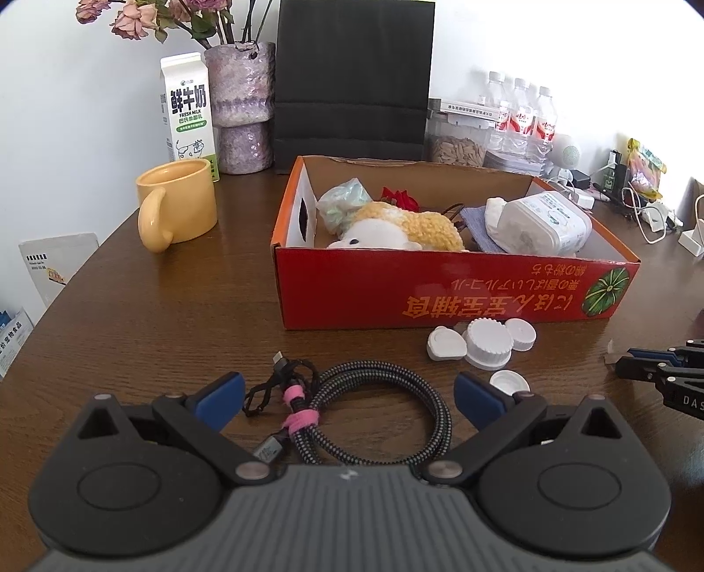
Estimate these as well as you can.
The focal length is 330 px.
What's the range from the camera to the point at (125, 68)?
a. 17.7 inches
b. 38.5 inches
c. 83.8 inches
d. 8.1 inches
a. 17.7 inches

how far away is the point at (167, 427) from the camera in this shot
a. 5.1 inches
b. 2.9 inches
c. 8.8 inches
b. 2.9 inches

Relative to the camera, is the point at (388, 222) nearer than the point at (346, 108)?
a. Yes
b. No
a. Yes

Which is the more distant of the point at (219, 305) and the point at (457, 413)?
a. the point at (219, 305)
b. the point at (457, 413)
a. the point at (219, 305)

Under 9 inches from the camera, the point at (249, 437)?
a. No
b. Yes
b. Yes

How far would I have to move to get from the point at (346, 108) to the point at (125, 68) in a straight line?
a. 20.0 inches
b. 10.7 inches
a. 20.0 inches

